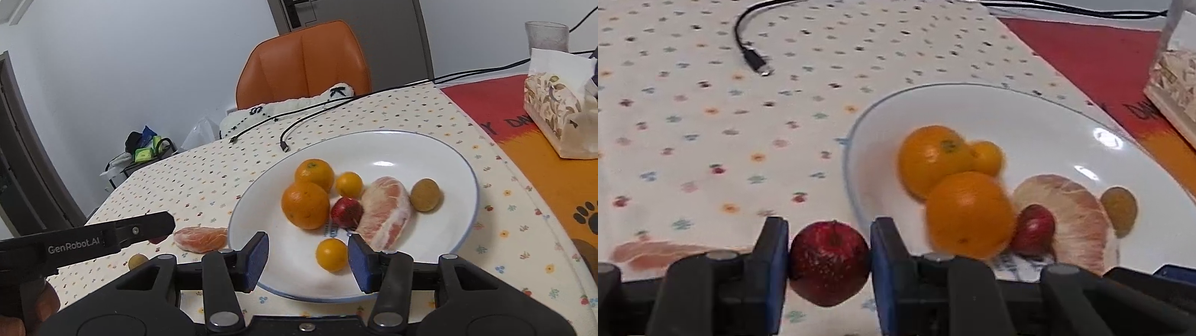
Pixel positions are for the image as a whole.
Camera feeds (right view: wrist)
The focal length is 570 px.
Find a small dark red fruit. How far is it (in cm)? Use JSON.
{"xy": [829, 263], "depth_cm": 13.3}
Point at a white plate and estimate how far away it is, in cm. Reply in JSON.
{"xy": [1067, 114], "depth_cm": 34.3}
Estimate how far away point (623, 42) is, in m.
0.39
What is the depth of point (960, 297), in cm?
8.9
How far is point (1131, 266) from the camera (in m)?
0.27
